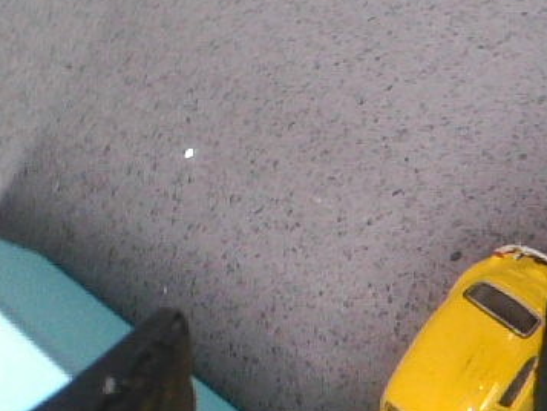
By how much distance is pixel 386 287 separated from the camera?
300 millimetres

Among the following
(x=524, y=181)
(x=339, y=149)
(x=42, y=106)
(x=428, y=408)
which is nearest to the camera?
(x=428, y=408)

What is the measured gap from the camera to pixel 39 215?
0.421 metres

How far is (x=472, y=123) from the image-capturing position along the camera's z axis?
0.978 feet

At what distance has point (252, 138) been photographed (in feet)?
1.174

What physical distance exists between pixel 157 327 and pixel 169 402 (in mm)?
11

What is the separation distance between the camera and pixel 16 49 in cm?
47.5

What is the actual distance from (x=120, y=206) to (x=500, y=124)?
0.643 ft

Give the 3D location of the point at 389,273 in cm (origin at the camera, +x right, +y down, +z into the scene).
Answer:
(4.7, 2.7, 30.1)

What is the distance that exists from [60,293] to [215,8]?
163 millimetres

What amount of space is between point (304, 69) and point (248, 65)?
1.31 inches

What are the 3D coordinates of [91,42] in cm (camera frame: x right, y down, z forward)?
(-10.2, -9.3, 44.1)

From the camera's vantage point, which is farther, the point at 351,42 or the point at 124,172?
the point at 124,172

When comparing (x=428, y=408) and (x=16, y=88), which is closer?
(x=428, y=408)

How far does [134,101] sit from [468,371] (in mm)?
243

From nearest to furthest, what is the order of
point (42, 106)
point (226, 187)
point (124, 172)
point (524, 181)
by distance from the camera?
point (524, 181) < point (226, 187) < point (124, 172) < point (42, 106)

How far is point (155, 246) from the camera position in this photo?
371 mm

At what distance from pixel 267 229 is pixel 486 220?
10.1 centimetres

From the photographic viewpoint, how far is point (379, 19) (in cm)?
33.8

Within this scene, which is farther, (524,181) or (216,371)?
(216,371)

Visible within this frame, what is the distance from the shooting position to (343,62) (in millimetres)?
342

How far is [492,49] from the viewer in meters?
0.302

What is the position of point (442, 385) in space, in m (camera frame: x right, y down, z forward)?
(0.054, 0.058, 0.239)
